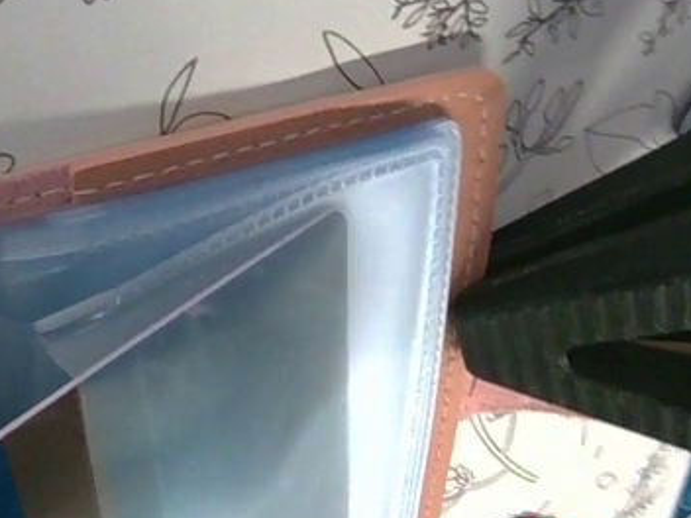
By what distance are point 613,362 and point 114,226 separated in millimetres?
73

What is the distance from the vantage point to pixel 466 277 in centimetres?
12.2

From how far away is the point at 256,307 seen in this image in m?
0.096

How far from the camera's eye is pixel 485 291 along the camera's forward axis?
121 millimetres

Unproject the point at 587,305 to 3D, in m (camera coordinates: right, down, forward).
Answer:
(0.030, 0.006, 0.110)

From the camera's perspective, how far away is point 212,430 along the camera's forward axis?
9.6 centimetres

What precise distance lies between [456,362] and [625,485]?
0.356 ft

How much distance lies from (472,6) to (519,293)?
0.038 m

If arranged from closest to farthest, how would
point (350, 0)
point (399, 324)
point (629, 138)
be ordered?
point (350, 0), point (399, 324), point (629, 138)

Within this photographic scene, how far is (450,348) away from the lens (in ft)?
0.417

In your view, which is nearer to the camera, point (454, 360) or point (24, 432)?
point (24, 432)

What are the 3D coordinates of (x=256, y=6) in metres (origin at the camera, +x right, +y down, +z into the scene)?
(-0.009, -0.026, 0.087)

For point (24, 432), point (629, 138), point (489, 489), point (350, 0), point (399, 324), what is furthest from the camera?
point (489, 489)

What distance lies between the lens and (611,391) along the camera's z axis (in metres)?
0.119

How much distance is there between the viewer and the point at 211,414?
0.313 feet

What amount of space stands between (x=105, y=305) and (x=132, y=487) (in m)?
0.020

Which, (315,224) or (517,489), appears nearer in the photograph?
(315,224)

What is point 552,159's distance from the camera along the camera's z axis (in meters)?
0.134

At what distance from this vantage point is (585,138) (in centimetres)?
13.8

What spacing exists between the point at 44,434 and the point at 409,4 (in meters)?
0.063

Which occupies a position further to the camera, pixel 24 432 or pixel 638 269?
pixel 638 269

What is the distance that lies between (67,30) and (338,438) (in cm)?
6.6

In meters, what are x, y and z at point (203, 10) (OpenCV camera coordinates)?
(-0.014, -0.025, 0.084)
